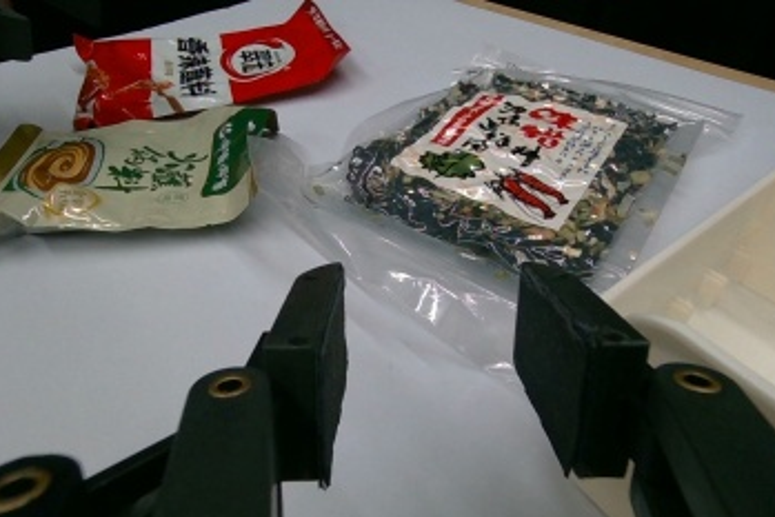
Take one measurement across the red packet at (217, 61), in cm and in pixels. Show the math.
Actual span ≈ 20.5 cm
Endpoints: (83, 82), (344, 42)
Span in pixels = √((344 − 83)² + (82 − 42)²) = 264 px
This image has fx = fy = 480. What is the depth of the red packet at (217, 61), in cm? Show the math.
Depth = focal length × actual span / span in pixels = 480 × 20.5 / 264 = 37.3 cm
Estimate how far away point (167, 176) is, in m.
0.291
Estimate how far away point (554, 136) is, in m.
0.286
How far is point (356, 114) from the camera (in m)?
0.349
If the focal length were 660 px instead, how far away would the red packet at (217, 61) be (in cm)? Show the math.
Depth = focal length × actual span / span in pixels = 660 × 20.5 / 264 = 51.2 cm
